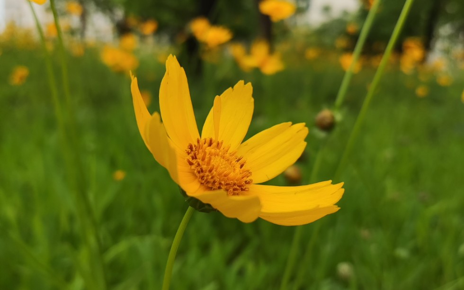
Input: How far is the flower sepal at pixel column 197, row 203 from where the picture was taken, in mm? Answer in a sentence.
Output: It's 86 millimeters away.
Input: Range to the yellow flower at pixel column 227, row 155, in mm? Answer in a sentence.
Output: The yellow flower at pixel column 227, row 155 sits about 111 millimeters away.
Input: In three-dimensional space, how far apart are the flower disc florets at pixel column 218, row 166 and the flower sepal at pixel column 197, row 203, in mm? Tell me briefly.
Output: Close to 20 millimeters.
Input: What's the camera's distance to the yellow petal at pixel column 177, row 105, in mm? Answer in a sentence.
Output: The depth is 101 millimeters.
